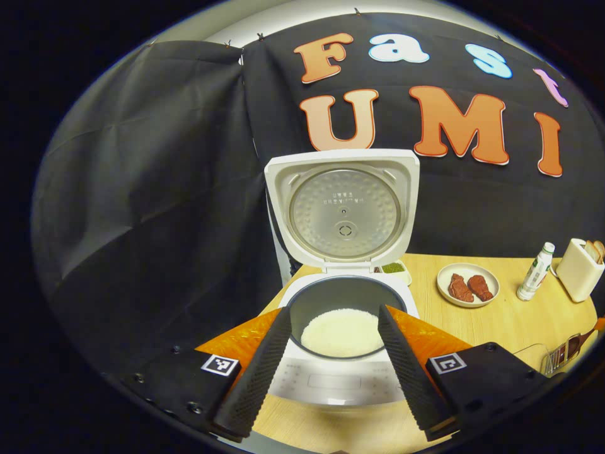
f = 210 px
**How far from the point at [171, 228] is the point at [464, 228]? (Unit: centimeters) Reply in plain English.**
Close to 99.4 centimeters.

**How far from the point at [406, 280] is the point at [290, 362]? (Unit: centimeters) Reply in plain English.**
Close to 45.7 centimeters.

**How far from the point at [203, 284] is the point at [442, 215]? (Unit: centimeters) Reply in plain English.**
Close to 93.8 centimeters.

**Say which is nearer to the lens: the point at [290, 362] or the point at [478, 258]. Reply in plain English.**
It looks like the point at [290, 362] is nearer.

**I'd like the distance from the camera to the point at [203, 284]. (Unit: centimeters) Reply in plain English.**
Somewhere near 72.9 centimeters.

**What's the depth to the point at [464, 228]? (Unit: centimeters) Reply in plain English.**
Around 51.6 centimeters.

**Let me know the depth of the point at [171, 228]. (Unit: centimeters) Reply in plain English.**
The depth is 59.0 centimeters.

**Distance of the point at [406, 280] from the lens? (Unit: centimeters) Reply in plain English.**
The camera is 52.7 centimeters from the point at [406, 280].

